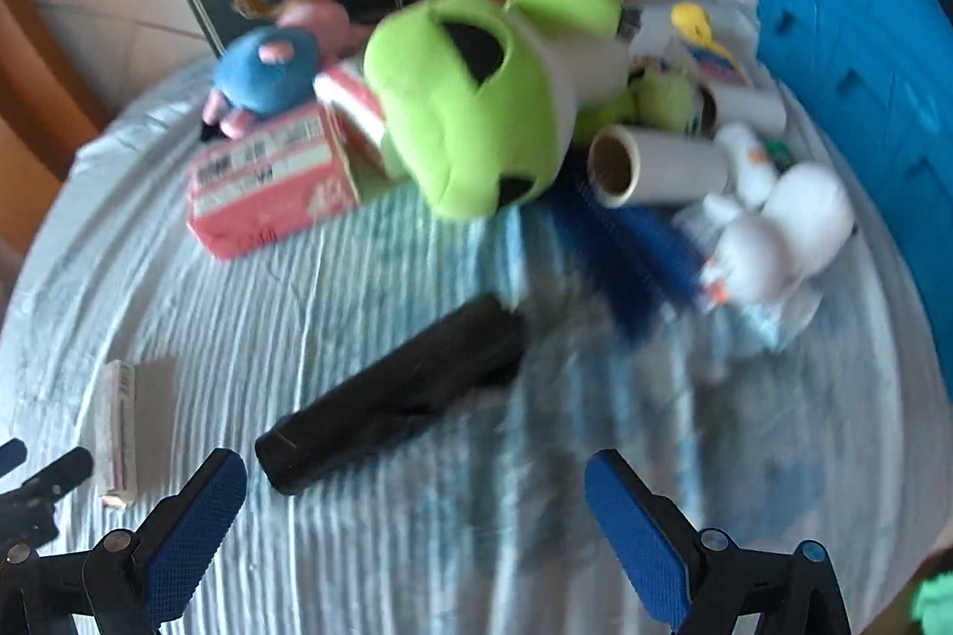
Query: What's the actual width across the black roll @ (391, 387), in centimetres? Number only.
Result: 4.0
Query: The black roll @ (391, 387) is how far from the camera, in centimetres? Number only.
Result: 18.8
